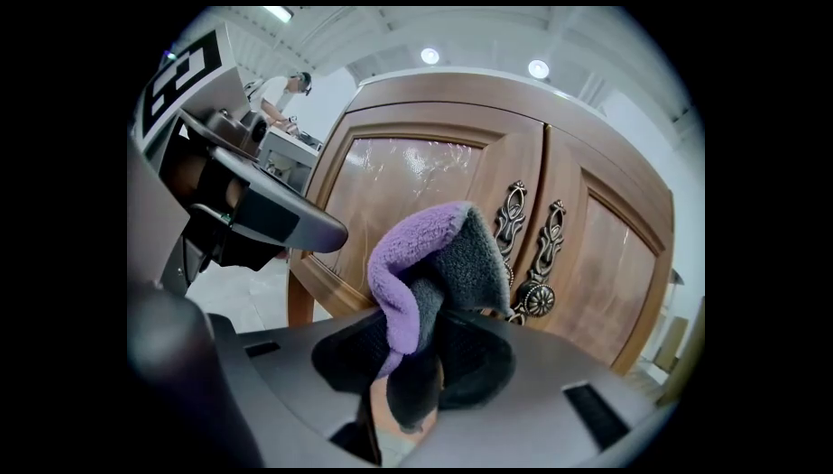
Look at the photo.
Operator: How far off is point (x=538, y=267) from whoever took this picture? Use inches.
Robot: 3.0 inches
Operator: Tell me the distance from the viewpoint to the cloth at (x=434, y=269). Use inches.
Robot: 3.4 inches
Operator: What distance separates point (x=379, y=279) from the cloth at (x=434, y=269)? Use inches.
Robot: 1.4 inches
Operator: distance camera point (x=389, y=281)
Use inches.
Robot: 2.8 inches
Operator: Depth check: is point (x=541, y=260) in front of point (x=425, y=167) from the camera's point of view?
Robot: Yes
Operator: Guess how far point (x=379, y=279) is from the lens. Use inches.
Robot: 2.8 inches
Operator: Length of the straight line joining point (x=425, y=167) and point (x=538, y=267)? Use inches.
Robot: 4.9 inches
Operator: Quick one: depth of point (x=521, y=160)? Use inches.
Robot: 3.3 inches
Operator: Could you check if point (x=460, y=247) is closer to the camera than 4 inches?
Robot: Yes
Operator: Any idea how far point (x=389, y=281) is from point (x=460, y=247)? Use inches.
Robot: 1.7 inches
